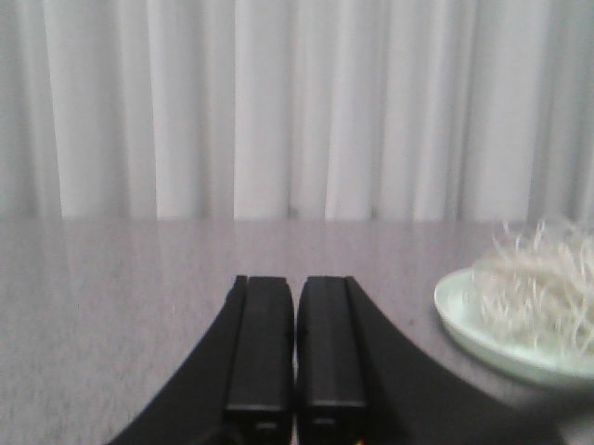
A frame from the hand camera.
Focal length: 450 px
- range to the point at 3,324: 15.5 inches
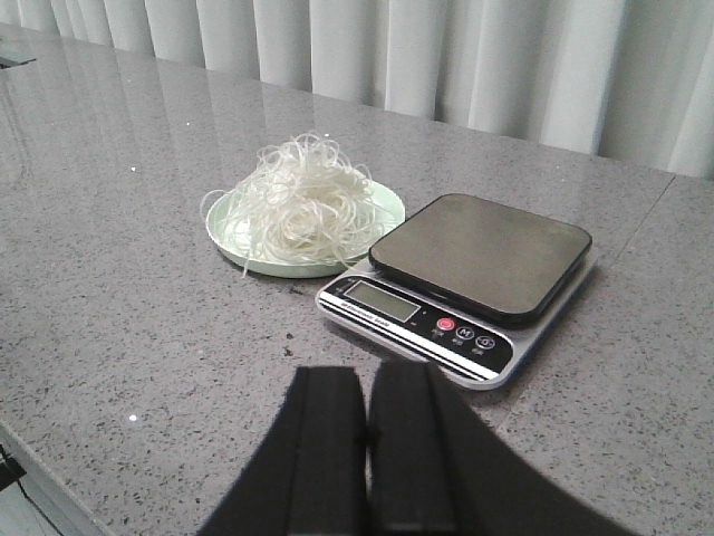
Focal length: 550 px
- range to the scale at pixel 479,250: 17.0 inches
